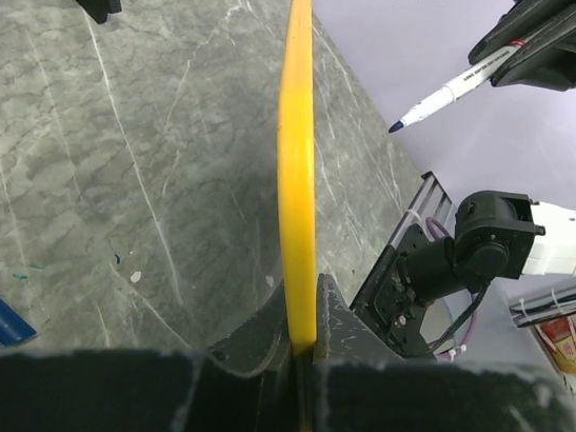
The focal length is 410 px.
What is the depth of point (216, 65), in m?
0.39
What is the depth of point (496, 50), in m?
0.20
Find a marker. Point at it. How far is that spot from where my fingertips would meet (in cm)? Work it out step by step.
Where the fingertips would meet: pixel (313, 282), depth ≈ 14.9 cm
Marker: pixel (480, 73), depth ≈ 19.5 cm
Forward = object depth - fingertip depth = 19.5 - 14.9 = 4.6 cm
Right of the fingertips ≈ 7.7 cm
Down from the fingertips ≈ -9.4 cm
Distance = sqrt(forward^2 + right^2 + down^2) = sqrt(4.6^2 + 7.7^2 + (-9.4)^2) = 13.0 cm
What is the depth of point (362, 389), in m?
0.03
